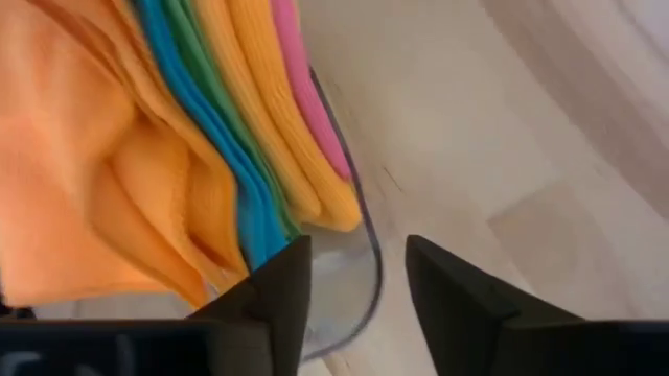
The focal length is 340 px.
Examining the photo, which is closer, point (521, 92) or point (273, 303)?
point (273, 303)

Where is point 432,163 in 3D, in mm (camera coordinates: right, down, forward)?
(62, -17, 211)

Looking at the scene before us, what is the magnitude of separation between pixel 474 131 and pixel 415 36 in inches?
2.76

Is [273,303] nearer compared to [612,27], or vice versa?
[273,303]

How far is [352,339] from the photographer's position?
0.230 m

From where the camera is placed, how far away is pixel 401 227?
8.58 inches

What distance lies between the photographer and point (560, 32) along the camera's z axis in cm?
18.8

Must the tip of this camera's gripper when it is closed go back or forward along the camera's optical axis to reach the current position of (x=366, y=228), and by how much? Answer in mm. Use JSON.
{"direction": "forward", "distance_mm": 115}

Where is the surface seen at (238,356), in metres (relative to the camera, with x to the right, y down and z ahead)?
(-0.013, 0.024, 0.048)

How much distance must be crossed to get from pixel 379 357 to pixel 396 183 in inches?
4.61

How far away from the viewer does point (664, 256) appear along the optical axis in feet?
0.582

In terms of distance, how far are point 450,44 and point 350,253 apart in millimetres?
146

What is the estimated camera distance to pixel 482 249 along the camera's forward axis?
8.03 inches

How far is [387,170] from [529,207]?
0.281ft

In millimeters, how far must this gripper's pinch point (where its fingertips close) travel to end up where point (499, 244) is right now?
129

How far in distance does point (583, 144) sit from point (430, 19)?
0.115 m

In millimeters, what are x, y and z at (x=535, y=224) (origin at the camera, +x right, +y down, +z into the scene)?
(118, 20, 195)

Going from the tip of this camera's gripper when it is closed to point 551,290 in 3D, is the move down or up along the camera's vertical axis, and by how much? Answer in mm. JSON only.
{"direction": "down", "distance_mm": 40}

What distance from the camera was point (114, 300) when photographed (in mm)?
292

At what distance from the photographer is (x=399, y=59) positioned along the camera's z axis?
21.4 cm

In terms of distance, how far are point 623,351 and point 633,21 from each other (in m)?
0.217

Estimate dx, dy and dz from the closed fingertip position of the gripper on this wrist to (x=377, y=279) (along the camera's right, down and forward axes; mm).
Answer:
(19, 41, 115)

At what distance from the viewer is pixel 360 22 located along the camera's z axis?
0.221 meters

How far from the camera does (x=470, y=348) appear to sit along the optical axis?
7.1 centimetres

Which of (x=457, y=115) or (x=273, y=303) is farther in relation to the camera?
(x=457, y=115)
